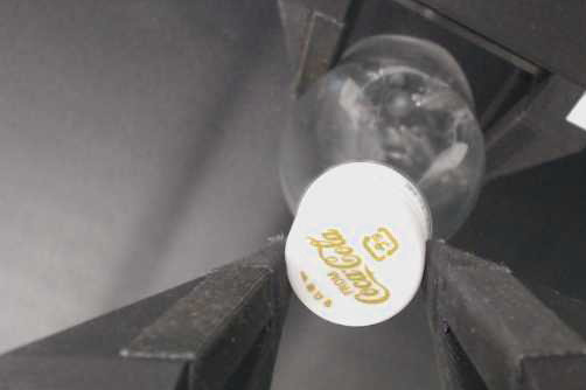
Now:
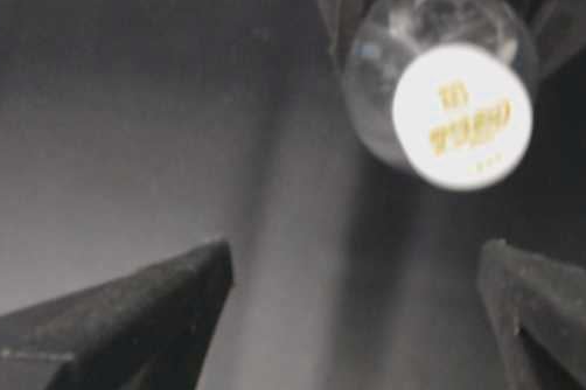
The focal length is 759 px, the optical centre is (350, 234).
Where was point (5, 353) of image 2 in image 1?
on the gripper
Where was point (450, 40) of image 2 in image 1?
[392, 146]
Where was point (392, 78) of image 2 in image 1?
[324, 166]
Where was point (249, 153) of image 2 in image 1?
[188, 151]
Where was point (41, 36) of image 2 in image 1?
out of view
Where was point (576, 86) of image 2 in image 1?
[534, 180]
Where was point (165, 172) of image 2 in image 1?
[97, 145]
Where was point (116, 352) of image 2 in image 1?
on the gripper
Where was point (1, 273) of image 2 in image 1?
out of view
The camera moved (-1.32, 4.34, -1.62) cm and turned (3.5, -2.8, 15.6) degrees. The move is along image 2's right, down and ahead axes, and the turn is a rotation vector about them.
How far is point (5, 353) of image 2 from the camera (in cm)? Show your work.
In image 1: it moves with the camera, so can't triangulate
Estimated depth ≈ 9.0 cm
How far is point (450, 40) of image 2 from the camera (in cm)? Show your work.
In image 1: (392, 146)
Lens distortion: small
With the camera's turn undone = (392, 146) rotated by (-3.5, 2.8, -15.6) degrees = (410, 179)
Shift in y = 179 − 40 = 139 px
Pixels from centre = 179 − 234 = -55 px
Depth = (focal length × move down − pixels from centre × move ahead) / shift = (759 × 4.34 − (-55) × (-1.62)) / 139 = (3294.06 − 89.1) / 139 = 3204.96 / 139 = 23.1 cm
